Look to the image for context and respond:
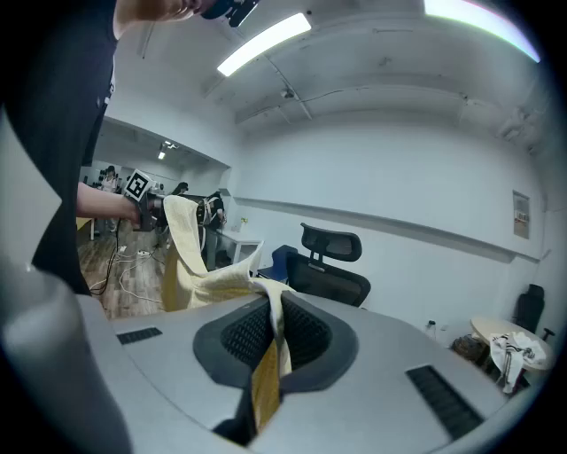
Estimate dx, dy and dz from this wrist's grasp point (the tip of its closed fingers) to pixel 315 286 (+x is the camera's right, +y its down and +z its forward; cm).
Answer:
(19.4, 28.7, 60.1)

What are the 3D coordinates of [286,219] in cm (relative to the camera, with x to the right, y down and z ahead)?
(6.6, -12.0, 225.5)

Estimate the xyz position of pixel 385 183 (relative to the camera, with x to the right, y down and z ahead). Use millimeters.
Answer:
(1227, -517, 1327)

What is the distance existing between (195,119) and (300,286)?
10.749 ft

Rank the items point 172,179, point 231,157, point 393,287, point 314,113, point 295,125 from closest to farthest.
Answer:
point 393,287 → point 314,113 → point 295,125 → point 231,157 → point 172,179

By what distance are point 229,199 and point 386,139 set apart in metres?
3.221

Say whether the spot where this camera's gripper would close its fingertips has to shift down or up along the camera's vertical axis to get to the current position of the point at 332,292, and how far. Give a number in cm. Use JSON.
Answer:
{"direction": "down", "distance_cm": 29.2}

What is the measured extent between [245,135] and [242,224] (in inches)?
87.52

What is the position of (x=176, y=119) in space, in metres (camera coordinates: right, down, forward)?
(-1.937, -1.964, 1.670)

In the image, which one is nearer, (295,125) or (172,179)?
(295,125)

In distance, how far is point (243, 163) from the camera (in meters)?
2.915

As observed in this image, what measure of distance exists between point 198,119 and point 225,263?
3087 millimetres

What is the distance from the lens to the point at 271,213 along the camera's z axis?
245.0cm

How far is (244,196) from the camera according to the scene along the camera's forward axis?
275.9cm

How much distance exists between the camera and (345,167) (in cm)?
161.9

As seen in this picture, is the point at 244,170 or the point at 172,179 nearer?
the point at 244,170

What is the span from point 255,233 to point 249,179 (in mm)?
1157

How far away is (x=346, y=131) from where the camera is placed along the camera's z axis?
1.618m

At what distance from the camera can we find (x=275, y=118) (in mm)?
2239

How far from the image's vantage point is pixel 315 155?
1885 millimetres

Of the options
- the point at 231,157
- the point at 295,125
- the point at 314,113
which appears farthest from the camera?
the point at 231,157

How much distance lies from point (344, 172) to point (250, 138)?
8.157 ft

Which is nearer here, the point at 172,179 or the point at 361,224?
the point at 361,224

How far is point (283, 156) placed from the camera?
225.1cm

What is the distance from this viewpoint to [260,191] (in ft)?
8.188

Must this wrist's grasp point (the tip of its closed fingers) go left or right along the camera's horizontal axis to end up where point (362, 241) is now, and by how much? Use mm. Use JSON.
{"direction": "right", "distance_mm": 1027}

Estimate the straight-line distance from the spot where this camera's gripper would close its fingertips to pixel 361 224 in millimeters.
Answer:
1797
